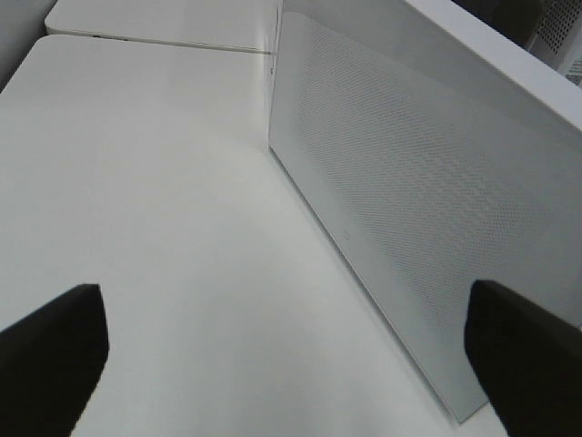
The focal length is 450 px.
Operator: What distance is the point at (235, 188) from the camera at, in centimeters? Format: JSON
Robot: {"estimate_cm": 48.6}
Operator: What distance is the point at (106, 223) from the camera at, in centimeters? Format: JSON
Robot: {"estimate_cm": 43.8}
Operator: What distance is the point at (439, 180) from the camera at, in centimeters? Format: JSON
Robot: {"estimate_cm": 28.9}
